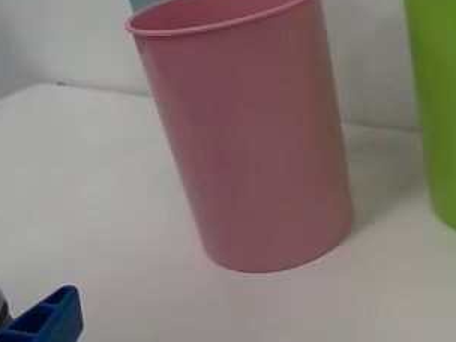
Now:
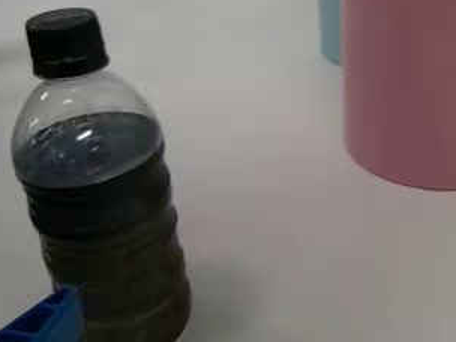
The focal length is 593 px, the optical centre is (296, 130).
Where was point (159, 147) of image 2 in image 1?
[2, 309]
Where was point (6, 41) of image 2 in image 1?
out of view
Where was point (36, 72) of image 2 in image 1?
out of view
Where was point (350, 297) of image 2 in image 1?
out of view
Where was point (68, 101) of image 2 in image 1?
out of view
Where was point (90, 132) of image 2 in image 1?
out of view
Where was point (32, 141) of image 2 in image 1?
out of view
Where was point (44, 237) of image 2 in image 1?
out of view
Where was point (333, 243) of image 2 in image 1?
out of view
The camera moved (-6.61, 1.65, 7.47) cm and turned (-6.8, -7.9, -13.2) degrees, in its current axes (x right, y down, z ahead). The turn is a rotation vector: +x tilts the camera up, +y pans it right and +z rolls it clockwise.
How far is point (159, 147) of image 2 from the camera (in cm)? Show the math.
In image 1: (2, 309)
Lens distortion: too large to triangulate
Depth ≈ 27.3 cm
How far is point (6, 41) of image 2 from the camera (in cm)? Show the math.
In image 1: out of view, so can't triangulate
Depth ≈ 74.9 cm
